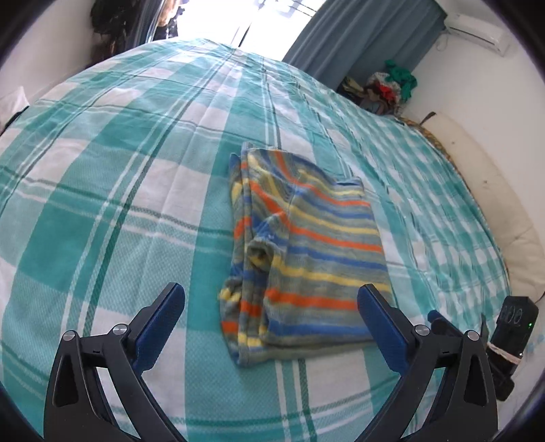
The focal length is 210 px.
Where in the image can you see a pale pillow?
(494, 190)

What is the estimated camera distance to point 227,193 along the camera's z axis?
0.756ft

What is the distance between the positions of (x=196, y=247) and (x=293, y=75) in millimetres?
1072

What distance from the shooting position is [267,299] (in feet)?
0.506

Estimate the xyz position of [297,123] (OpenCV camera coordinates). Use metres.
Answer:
(0.063, -0.230, 0.433)

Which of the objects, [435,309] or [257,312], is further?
[435,309]

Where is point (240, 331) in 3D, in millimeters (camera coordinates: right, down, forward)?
(-22, 79, 142)

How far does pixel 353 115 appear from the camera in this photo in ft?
3.100

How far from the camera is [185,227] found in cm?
18.5

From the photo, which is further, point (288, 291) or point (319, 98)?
point (319, 98)

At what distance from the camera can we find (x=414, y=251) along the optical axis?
1.218 ft

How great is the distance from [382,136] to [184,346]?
4.065ft

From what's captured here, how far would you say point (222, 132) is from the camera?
0.954 ft

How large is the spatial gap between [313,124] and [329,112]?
0.893ft

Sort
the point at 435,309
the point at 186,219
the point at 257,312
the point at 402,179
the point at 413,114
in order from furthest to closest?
the point at 413,114 > the point at 402,179 > the point at 435,309 > the point at 186,219 > the point at 257,312

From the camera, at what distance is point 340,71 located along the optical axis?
61.46 inches

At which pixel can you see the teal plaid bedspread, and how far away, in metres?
(119, 190), 0.168 metres

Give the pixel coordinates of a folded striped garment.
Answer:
(303, 258)

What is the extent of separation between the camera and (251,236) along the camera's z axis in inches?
7.45

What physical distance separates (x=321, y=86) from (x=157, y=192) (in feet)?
4.044
